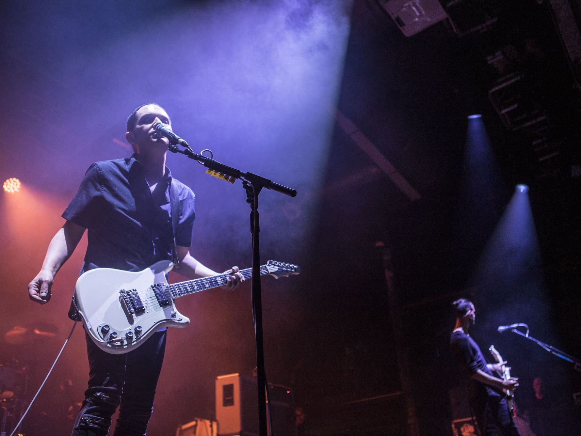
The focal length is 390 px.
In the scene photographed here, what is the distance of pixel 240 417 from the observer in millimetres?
4394

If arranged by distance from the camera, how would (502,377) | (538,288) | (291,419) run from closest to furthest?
(502,377) < (291,419) < (538,288)

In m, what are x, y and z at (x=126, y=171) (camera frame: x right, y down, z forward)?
(-0.99, -0.28, 2.33)

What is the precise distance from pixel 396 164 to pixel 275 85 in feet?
8.07

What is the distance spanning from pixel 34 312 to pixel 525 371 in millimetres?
8151

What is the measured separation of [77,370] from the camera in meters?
5.99

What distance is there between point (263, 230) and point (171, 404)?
317 cm

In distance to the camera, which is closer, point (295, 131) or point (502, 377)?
point (502, 377)

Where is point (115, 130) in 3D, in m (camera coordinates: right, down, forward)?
(-2.62, -1.30, 5.79)

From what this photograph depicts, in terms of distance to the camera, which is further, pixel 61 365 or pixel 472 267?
pixel 472 267

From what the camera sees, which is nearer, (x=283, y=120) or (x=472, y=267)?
(x=283, y=120)

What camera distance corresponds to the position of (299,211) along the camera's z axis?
23.8 ft

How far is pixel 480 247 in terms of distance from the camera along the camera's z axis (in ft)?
25.1

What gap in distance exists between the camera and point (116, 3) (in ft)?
13.9

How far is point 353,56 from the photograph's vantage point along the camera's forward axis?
16.1ft

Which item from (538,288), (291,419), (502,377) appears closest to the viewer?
(502,377)

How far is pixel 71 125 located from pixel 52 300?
2914 millimetres

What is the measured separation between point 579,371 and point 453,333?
9.83 ft

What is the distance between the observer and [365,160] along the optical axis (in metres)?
6.65

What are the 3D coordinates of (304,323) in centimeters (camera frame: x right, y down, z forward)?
(26, 204, 751)

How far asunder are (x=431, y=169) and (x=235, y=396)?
186 inches

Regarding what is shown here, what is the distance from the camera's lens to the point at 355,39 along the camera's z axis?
4.82 m

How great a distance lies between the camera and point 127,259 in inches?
83.2
